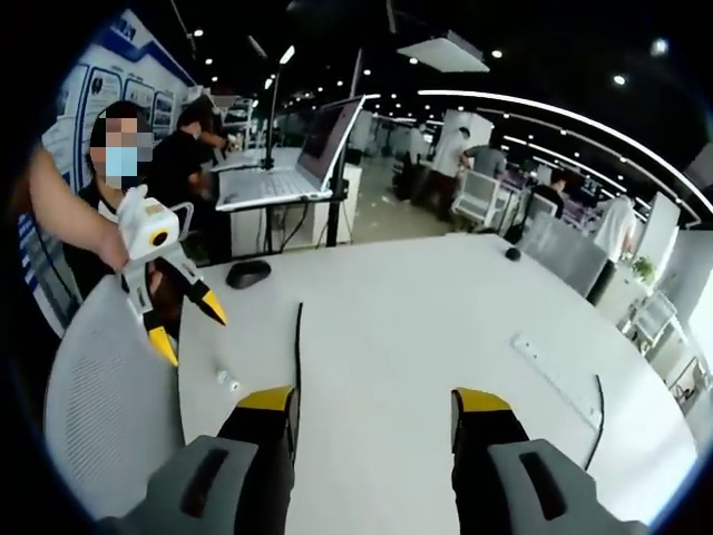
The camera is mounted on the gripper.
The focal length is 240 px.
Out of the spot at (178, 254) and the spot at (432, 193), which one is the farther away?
the spot at (432, 193)
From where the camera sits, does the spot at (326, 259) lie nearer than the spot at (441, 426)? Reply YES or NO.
NO
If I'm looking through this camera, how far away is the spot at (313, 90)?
about 3.55 m
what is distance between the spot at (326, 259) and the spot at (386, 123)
about 4.85 m
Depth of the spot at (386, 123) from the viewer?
about 4.18 m
